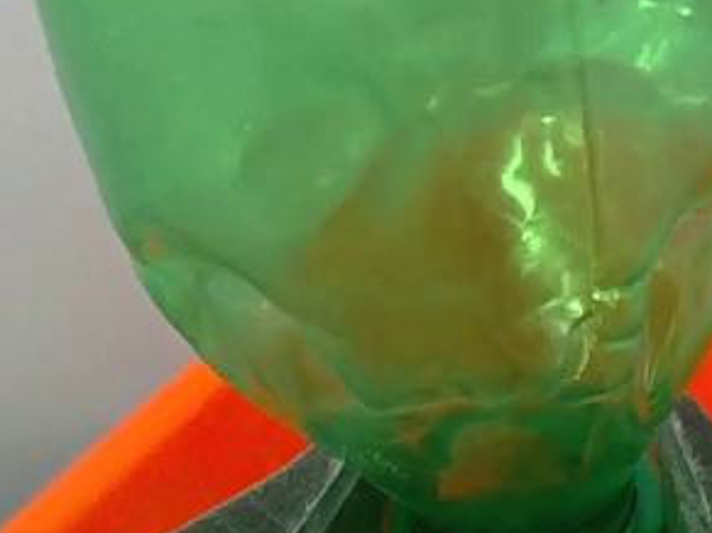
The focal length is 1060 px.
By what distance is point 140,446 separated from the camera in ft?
1.09

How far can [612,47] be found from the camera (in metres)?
0.07

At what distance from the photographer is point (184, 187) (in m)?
0.08

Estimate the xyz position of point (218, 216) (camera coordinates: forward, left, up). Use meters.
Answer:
(0.080, 0.009, 0.004)

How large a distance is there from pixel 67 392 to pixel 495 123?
0.53 meters

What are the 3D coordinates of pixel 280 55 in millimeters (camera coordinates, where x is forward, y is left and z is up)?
(72, 5, 14)

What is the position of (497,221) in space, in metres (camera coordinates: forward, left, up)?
(0.075, -0.010, 0.003)

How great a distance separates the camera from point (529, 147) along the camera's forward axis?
2.89 inches

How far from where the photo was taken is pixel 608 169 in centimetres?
7.5

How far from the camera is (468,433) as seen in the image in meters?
0.09

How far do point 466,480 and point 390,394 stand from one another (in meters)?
0.01

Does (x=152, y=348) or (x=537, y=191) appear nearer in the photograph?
(x=537, y=191)

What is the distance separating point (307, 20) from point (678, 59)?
2.7cm

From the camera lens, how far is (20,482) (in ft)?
2.01

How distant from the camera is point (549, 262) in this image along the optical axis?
77 millimetres

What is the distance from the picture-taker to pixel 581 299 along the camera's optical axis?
0.258ft

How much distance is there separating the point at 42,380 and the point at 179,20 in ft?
1.70
